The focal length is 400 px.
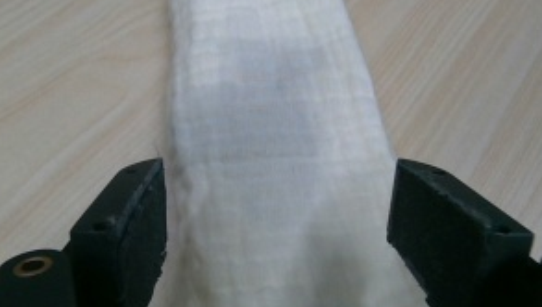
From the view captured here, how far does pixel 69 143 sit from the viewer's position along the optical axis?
14.7 centimetres

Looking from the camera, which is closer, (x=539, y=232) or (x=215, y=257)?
(x=215, y=257)

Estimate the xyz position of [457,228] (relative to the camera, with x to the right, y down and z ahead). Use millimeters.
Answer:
(33, 14, 74)

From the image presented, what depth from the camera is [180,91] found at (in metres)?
0.157

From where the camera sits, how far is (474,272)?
69mm

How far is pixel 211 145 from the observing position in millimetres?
145

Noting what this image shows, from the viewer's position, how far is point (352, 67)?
17.2 centimetres

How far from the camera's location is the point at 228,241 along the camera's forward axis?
0.392 feet

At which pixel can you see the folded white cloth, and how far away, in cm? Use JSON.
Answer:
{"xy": [269, 126], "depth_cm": 15.1}

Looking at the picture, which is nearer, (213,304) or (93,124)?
(213,304)

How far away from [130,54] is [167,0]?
36 mm

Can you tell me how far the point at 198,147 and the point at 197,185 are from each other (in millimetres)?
18

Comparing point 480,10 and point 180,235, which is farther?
point 480,10

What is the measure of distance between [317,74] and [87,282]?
0.125m

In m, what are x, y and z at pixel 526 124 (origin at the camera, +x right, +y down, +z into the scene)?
(0.102, -0.011, 0.168)

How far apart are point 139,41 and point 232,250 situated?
0.107m

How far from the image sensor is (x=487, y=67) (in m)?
0.182

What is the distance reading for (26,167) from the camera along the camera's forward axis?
14.0 cm
